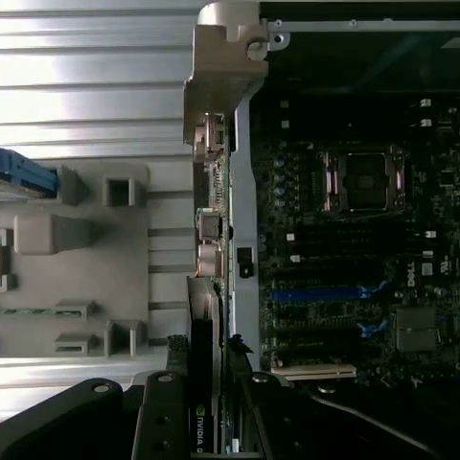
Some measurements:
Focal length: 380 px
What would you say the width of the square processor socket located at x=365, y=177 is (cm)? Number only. 8.4
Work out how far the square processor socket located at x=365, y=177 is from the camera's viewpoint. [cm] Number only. 39.5
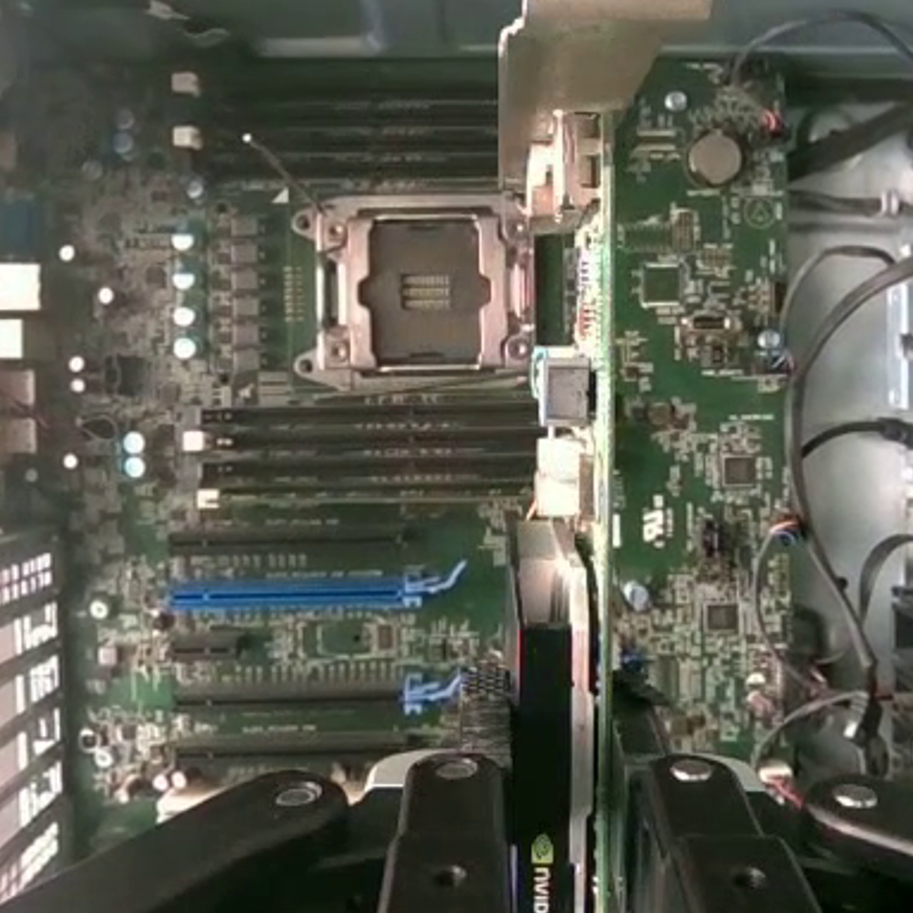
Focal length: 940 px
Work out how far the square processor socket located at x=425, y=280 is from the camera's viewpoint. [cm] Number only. 36.4
